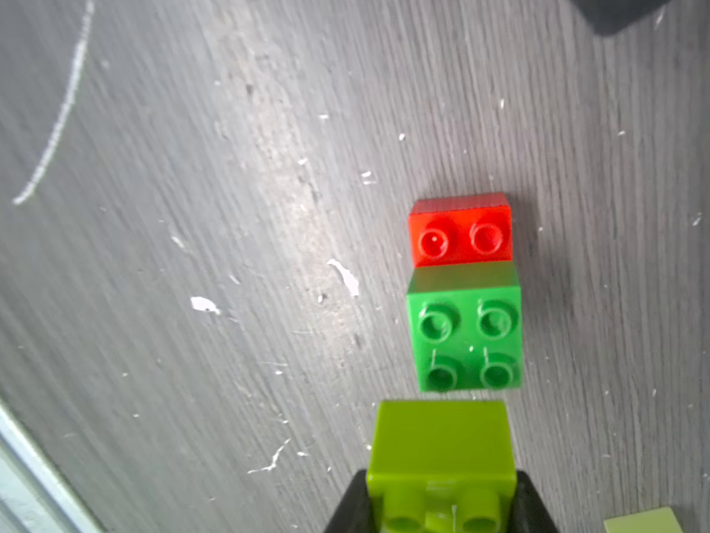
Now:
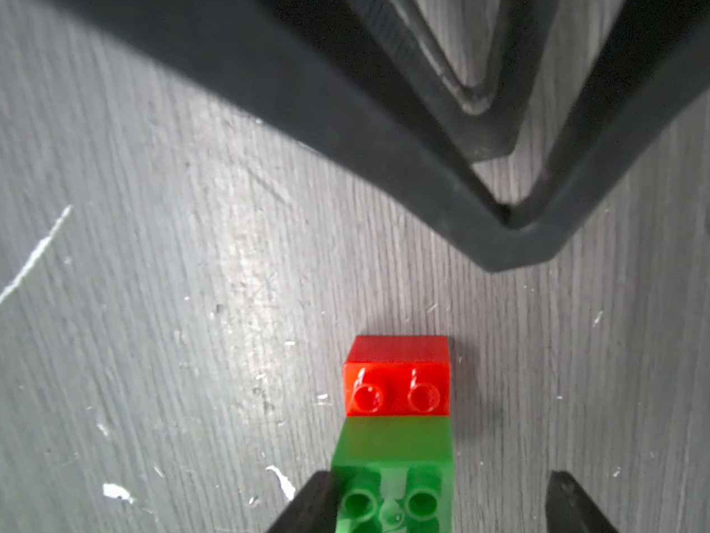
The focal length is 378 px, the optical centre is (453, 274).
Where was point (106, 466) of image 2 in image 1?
[189, 279]
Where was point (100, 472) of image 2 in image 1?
[185, 286]
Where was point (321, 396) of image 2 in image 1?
[365, 174]
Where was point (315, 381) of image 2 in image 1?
[356, 158]
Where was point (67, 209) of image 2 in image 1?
[90, 4]
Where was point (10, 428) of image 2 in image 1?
[105, 252]
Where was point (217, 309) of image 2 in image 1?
[248, 90]
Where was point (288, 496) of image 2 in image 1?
[352, 291]
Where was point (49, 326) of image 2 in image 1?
[108, 140]
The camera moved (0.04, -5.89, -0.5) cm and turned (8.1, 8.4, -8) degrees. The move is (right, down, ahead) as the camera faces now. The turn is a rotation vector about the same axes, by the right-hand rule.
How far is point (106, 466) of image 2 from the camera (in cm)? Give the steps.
Match in image 1: (189, 279)
Lens distortion: small, but non-square pixels can throw off triangulation
Depth by eye ~ 13.6 cm
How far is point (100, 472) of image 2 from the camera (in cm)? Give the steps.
Match in image 1: (185, 286)
Lens distortion: small, but non-square pixels can throw off triangulation
Depth by eye ~ 13.7 cm
